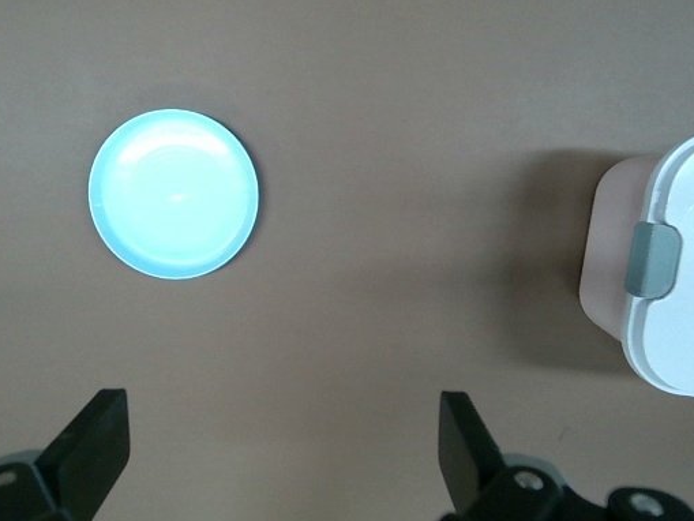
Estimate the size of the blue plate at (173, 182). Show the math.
True span ≈ 18.6 cm
Opposite edges: (173, 109), (173, 278)
Apparent span = 278 − 109 = 169 px
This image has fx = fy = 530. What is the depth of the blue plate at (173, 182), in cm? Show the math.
Depth = focal length × true span / apparent span = 530 × 18.6 / 169 = 58.3 cm
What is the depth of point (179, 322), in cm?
61.1
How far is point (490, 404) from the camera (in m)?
0.625
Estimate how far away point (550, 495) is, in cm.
10.0
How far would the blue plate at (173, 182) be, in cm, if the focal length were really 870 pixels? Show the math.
Depth = focal length × true span / apparent span = 870 × 18.6 / 169 = 95.8 cm
